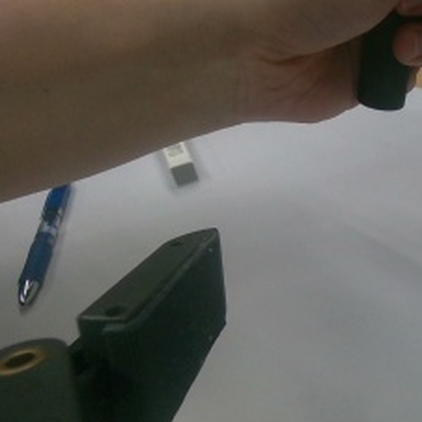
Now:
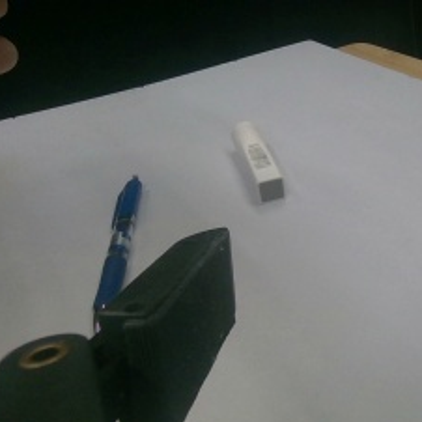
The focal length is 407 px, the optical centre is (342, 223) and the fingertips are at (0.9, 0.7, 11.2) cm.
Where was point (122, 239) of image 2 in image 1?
[48, 228]
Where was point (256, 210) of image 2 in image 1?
[173, 192]
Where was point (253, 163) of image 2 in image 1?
[166, 151]
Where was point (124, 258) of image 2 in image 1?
[49, 243]
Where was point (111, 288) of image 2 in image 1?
[35, 265]
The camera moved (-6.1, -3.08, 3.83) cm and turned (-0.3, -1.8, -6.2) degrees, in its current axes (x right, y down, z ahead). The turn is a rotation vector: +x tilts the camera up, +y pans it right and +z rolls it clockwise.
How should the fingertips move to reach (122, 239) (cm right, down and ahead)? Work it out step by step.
Same point in image 1: (48, 228)
Lens distortion: small
Corrected for the turn = (48, 228) rotated by (0.3, 1.8, 6.2) degrees = (68, 195)
Disparity in x = 68 - 122 = -54 px
Pixels from centre = 68 - 342 = -274 px
Depth = (focal length * move right - pixels from centre * move ahead) / disparity = (407 * (-6.1) - (-274) * 3.83) / (-54) = (-2482.7 - (-1049.42)) / (-54) = -1433.28 / (-54) = 26.5 cm
Right of the camera = (x - centre x) * depth / focal length = (122 - 342) * 26.5 / 407 = -14.3 cm
Down from the camera = (y - centre y) * depth / focal length = (239 - 223) * 26.5 / 407 = 1.0 cm
From the fingertips = (right, down, depth) - fingertips = (-14.3, 1.0, 26.5) - (0.9, 0.7, 11.2) = (-15.2, 0.3, 15.3) cm
Would the fingertips close on that exact spot? no
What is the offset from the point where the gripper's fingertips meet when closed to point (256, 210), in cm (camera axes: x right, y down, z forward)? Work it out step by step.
Same point in image 1: (173, 192)
Lens distortion: small
Corrected for the turn = (173, 192) rotated by (0.3, 1.8, 6.2) degrees = (192, 173)
Disparity in x = 192 - 256 = -64 px
Pixels from centre = 192 - 342 = -150 px
Depth = (focal length * move right - pixels from centre * move ahead) / disparity = (407 * (-6.1) - (-150) * 3.83) / (-64) = (-2482.7 - (-574.5)) / (-64) = -1908.2 / (-64) = 29.8 cm
Right of the camera = (x - centre x) * depth / focal length = (256 - 342) * 29.8 / 407 = -6.3 cm
Down from the camera = (y - centre y) * depth / focal length = (210 - 223) * 29.8 / 407 = -1.0 cm
From the fingertips = (right, down, depth) - fingertips = (-6.3, -1.0, 29.8) - (0.9, 0.7, 11.2) = (-7.2, -1.7, 18.6) cm
Would the fingertips close on that exact spot? no
